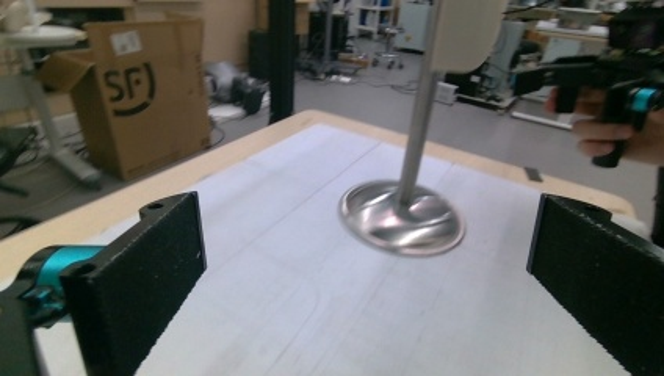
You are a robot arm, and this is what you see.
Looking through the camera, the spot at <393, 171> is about 19.7 in away.
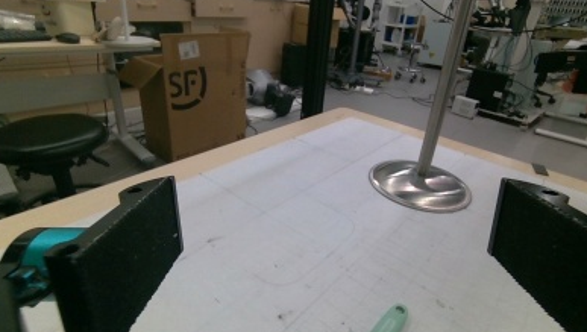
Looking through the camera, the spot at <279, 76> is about 144.2 in away.
